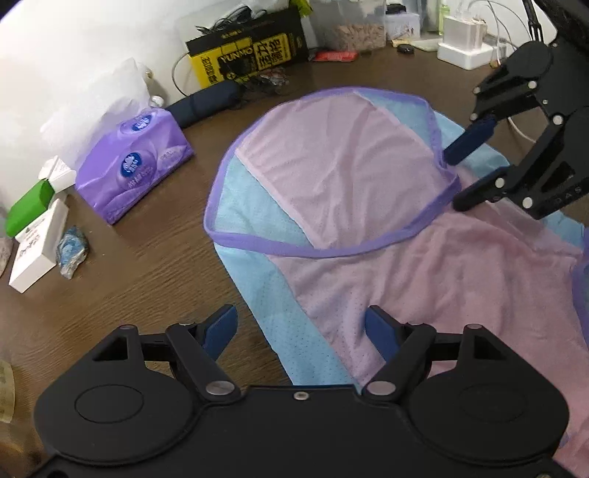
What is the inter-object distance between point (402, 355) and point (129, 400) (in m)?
0.076

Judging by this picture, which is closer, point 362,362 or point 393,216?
point 362,362

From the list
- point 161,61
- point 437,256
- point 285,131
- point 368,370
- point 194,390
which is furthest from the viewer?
point 161,61

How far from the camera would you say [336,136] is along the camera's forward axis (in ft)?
0.846

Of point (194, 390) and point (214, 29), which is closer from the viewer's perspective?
point (194, 390)

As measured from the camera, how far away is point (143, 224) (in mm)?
249

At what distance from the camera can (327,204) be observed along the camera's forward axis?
21.3 centimetres

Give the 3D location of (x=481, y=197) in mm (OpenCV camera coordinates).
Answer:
(123, -31, 157)

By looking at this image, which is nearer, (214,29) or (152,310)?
(152,310)

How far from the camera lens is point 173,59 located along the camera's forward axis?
35.6 cm

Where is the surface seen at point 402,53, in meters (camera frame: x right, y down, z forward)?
(0.177, -0.329, 0.373)

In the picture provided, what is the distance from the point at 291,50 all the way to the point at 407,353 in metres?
0.460

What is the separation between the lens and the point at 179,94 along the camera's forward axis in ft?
1.332

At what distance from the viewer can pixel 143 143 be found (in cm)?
24.0

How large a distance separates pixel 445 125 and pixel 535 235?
149mm

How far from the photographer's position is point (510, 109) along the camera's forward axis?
0.443 ft

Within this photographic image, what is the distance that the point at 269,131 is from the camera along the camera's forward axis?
0.284 metres

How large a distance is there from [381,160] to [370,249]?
0.304 ft

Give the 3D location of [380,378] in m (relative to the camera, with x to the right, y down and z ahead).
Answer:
(0.021, 0.035, 0.064)

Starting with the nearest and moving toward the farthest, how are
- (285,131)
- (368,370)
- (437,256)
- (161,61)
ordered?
(368,370) < (437,256) < (285,131) < (161,61)

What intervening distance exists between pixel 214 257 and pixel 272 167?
0.100 m

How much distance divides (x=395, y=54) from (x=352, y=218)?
14.54 inches

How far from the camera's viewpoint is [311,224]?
205 millimetres
